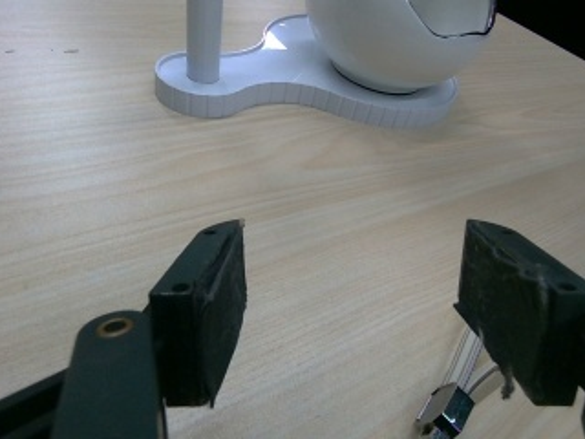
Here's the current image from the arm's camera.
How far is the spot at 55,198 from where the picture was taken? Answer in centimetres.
18 cm or so.
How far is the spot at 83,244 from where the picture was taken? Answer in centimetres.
17 cm or so.
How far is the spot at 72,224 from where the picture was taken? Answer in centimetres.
17 cm or so.
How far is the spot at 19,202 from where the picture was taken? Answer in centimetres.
18 cm or so.
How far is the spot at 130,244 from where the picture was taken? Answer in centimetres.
17 cm or so.
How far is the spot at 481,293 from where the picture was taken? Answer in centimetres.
9 cm or so.
